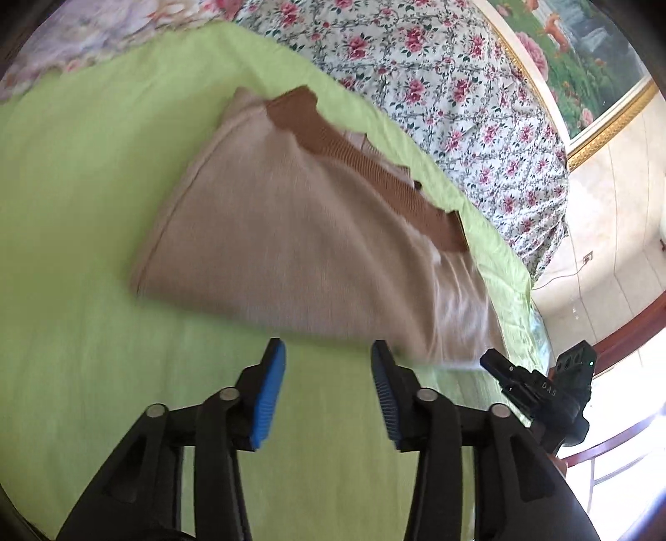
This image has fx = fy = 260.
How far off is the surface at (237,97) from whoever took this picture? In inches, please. about 8.4 inches
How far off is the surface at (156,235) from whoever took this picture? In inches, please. about 5.0 inches
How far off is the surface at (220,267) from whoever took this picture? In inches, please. about 5.6 inches
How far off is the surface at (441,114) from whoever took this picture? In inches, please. about 15.6 inches
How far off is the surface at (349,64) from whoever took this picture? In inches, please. about 13.5 inches
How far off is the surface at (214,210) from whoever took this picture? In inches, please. about 6.1 inches
